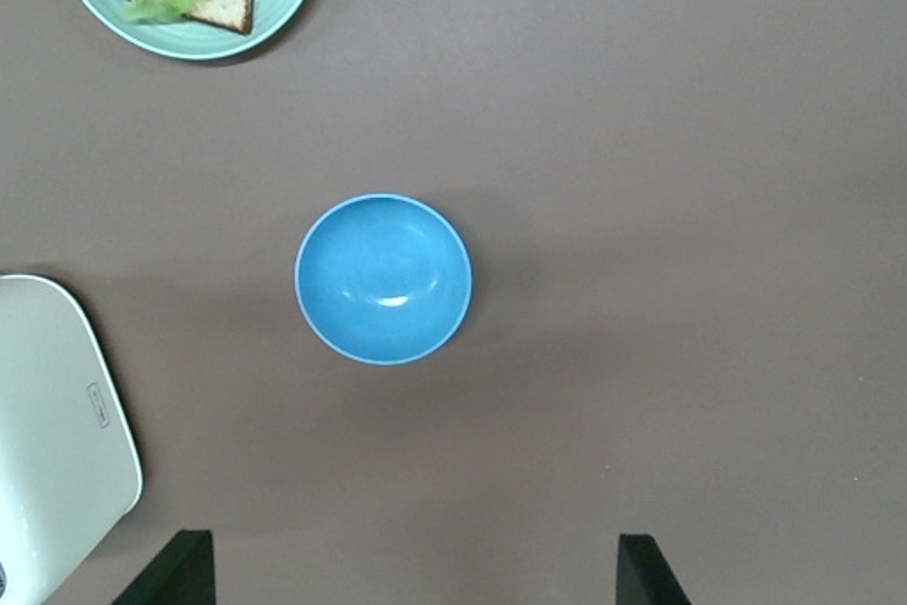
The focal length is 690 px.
finger-to-white toaster at (0, 448) gap	41.1 centimetres
claw tip to the blue bowl at (383, 279) distance	40.9 centimetres
